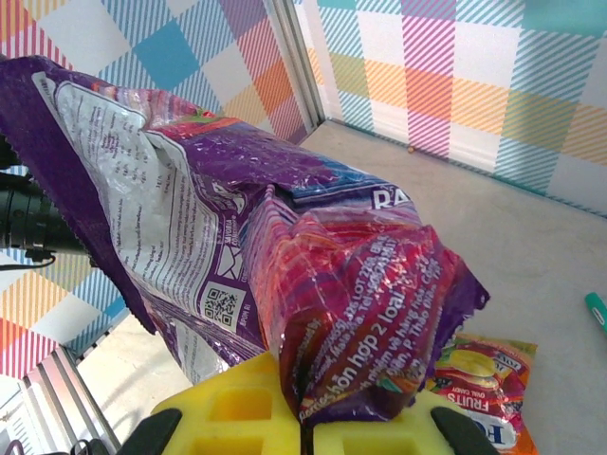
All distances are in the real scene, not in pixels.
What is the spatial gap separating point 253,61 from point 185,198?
2.354ft

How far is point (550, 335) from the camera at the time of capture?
482 mm

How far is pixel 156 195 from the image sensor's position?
9.8 centimetres

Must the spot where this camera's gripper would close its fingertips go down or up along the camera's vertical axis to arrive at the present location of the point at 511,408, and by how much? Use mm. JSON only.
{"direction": "down", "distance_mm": 165}

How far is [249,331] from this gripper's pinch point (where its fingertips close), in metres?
0.017

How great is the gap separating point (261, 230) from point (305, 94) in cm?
83.7

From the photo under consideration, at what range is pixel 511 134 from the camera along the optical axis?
58.1cm

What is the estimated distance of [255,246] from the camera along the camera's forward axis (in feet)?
0.262

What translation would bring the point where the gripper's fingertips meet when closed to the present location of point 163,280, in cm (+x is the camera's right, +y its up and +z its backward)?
(-4.0, 2.1, -1.2)

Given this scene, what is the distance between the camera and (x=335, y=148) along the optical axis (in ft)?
2.661

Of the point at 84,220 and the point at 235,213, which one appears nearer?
the point at 235,213

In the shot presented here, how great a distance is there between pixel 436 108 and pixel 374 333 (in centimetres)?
67.8

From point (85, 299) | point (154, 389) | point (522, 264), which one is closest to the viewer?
point (522, 264)

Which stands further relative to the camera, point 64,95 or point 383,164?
point 383,164

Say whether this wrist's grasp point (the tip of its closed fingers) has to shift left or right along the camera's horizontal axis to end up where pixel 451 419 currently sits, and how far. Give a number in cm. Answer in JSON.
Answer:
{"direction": "right", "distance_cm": 2.3}

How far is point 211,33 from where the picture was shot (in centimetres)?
64.8

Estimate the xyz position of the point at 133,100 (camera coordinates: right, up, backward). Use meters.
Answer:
(-0.044, 0.034, -0.099)

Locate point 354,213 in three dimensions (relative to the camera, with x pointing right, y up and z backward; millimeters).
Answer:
(11, 3, -71)

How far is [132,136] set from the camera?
0.317ft

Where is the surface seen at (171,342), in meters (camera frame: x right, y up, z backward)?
(-0.048, -0.043, -0.139)

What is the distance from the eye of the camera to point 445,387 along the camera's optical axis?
446 mm

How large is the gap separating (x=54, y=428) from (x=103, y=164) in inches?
27.46

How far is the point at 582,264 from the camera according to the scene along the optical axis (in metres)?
0.522

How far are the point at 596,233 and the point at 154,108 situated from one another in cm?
65.1

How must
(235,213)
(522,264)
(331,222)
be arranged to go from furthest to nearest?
(522,264)
(235,213)
(331,222)

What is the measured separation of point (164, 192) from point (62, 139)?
48 mm

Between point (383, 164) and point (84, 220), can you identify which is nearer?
point (84, 220)
